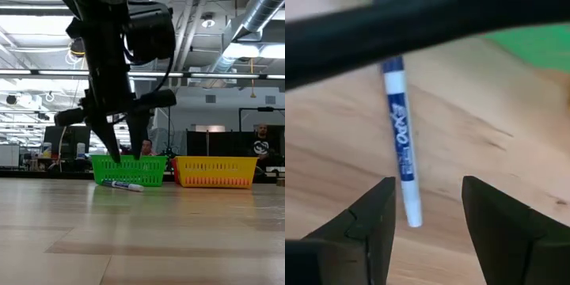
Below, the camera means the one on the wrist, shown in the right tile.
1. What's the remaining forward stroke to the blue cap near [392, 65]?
4.2 cm
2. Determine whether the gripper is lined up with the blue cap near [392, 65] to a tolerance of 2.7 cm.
No
